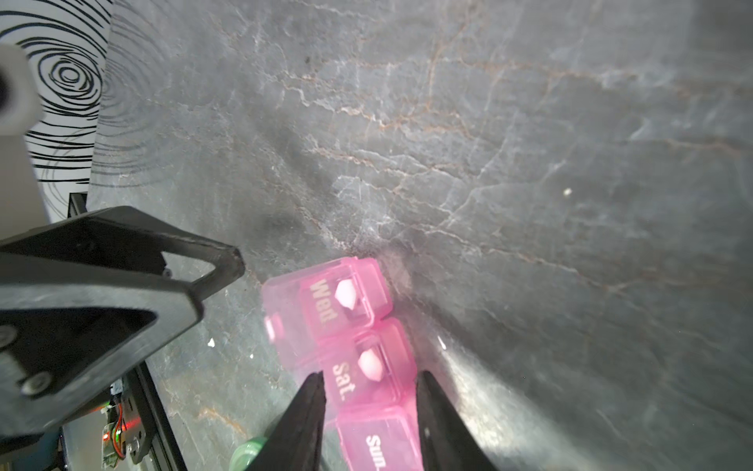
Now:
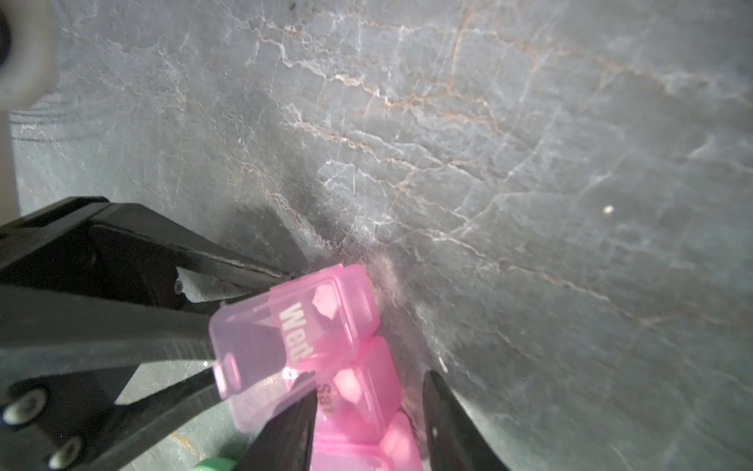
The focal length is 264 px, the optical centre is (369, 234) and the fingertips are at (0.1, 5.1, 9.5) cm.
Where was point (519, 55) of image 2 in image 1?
[481, 74]
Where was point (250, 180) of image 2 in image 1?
[281, 198]
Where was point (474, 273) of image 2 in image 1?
[461, 258]
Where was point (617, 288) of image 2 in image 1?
[583, 260]
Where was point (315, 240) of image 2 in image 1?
[332, 242]
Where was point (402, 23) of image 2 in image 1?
[388, 61]
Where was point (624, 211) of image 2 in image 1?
[581, 192]
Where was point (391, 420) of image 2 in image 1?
[406, 389]
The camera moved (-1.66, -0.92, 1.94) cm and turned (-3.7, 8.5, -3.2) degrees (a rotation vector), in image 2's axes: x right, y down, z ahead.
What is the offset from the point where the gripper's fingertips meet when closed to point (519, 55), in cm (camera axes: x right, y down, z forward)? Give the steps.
Same point in image 1: (481, 74)
Lens distortion: small
Without the rotation = (481, 74) rotated by (3.7, -8.5, 3.2) degrees = (450, 65)
Disparity in x = 450 - 519 = -69 px
Pixels from centre = 450 - 369 = 81 px
Depth = (focal length × move right - pixels from centre × move ahead) / disparity = (264 × (-1.66) - 81 × 1.94) / (-69) = (-438.24 - 157.14) / (-69) = -595.38 / (-69) = 8.6 cm
Right of the camera ≈ 4.9 cm
Down from the camera ≈ -5.5 cm
From the fingertips = (right, down, depth) - fingertips = (4.9, -5.5, 8.6) - (0.1, 5.1, 9.5) = (4.8, -10.6, -0.9) cm
Is that point where the fingertips would close? no
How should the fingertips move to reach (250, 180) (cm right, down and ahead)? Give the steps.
Same point in image 1: (281, 198)
Lens distortion: small
Without the rotation = (281, 198) rotated by (3.7, -8.5, 3.2) degrees = (236, 171)
Disparity in x = 236 - 250 = -14 px
Pixels from centre = 236 - 369 = -133 px
Depth = (focal length × move right - pixels from centre × move ahead) / disparity = (264 × (-1.66) - (-133) × 1.94) / (-14) = (-438.24 - (-258.02)) / (-14) = -180.22 / (-14) = 12.9 cm
Right of the camera = (x - centre x) × depth / focal length = (250 - 369) × 12.9 / 264 = -5.8 cm
Down from the camera = (y - centre y) × depth / focal length = (180 - 234) × 12.9 / 264 = -2.6 cm
From the fingertips = (right, down, depth) - fingertips = (-5.8, -2.6, 12.9) - (0.1, 5.1, 9.5) = (-5.9, -7.7, 3.4) cm
Is that point where the fingertips would close? no
